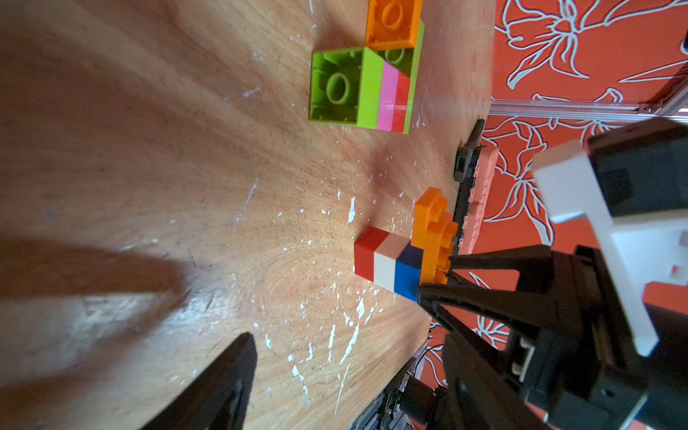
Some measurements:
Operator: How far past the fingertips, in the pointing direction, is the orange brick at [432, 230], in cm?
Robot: Roughly 7.3 centimetres ahead of the tips.
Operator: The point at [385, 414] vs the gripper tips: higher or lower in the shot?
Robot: In the shot, the point at [385, 414] appears lower than the gripper tips.
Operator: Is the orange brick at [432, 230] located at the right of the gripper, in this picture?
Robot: yes
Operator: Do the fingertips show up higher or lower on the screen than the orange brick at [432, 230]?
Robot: The fingertips are lower in the picture.
